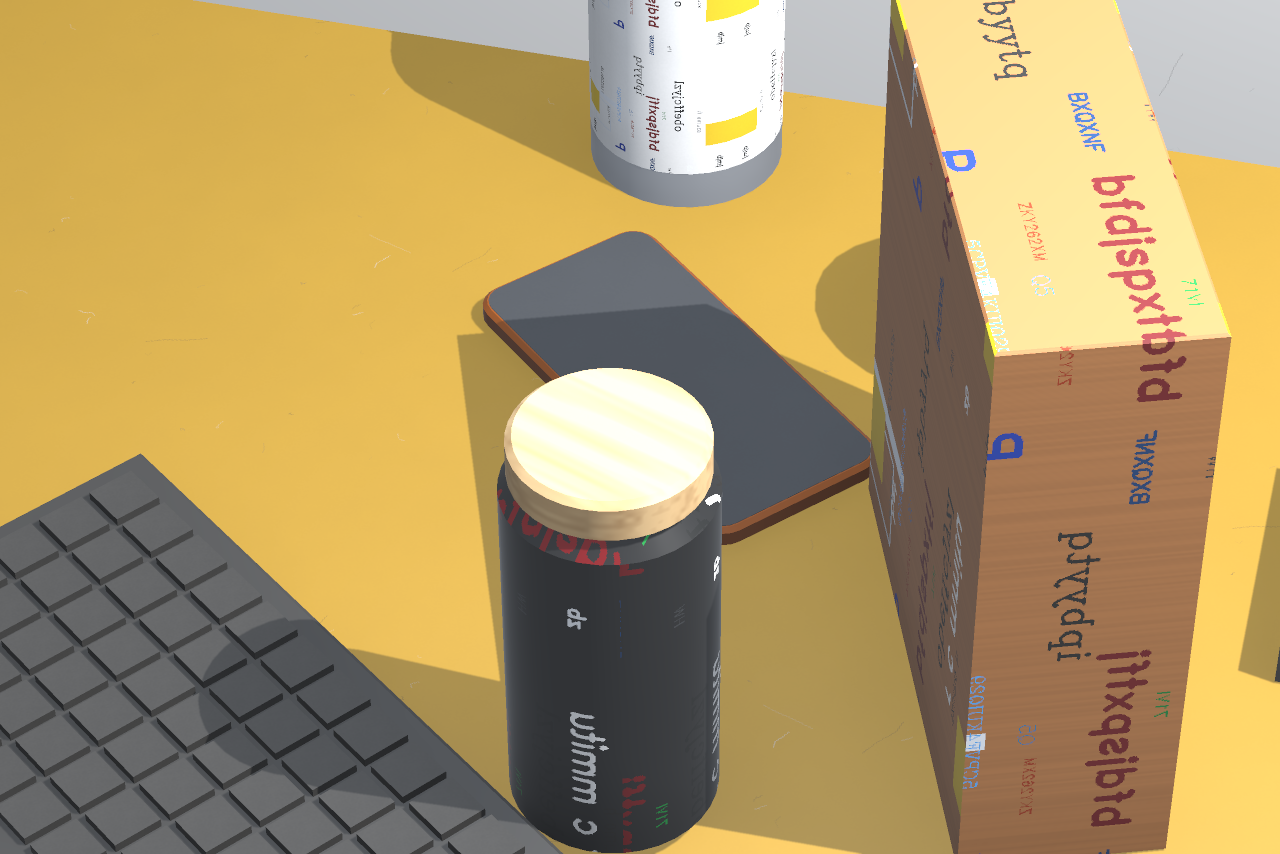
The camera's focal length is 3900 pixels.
Taking depth into account, the phone at (698,351) and the jar at (611,609) are 24 cm apart.
The direct distance between the surface at (243,701) and the surface at (1151,691) works out to 27 cm.
The photo places the surface at (556,317) at a depth of 132 cm.
The phone at (698,351) appears at a camera distance of 131 cm.
Looking at the surface at (780,666) and the surface at (366,166), what sits nearer the lens is the surface at (780,666).
From the lens, the jar at (611,609) is about 108 cm away.
